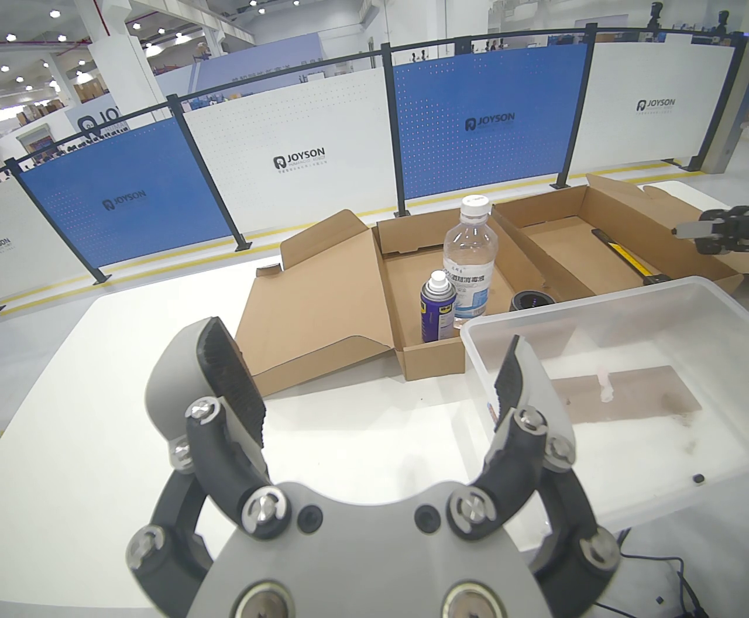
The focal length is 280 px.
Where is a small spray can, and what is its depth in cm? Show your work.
Location: (437, 292)
Endpoints: (421, 306), (454, 306)
Span in the image = 454 - 421 = 33 px
True span ≈ 4.0 cm
Depth = focal length * true span / span in the image = 280 * 4.0 / 33 = 33.9 cm
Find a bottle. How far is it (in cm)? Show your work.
Location: (471, 243)
Endpoints: (443, 261), (493, 261)
Span in the image = 493 - 443 = 50 px
True span ≈ 5.7 cm
Depth = focal length * true span / span in the image = 280 * 5.7 / 50 = 31.9 cm
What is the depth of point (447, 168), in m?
2.308
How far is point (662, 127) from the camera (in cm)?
214.4
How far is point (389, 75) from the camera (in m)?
1.845
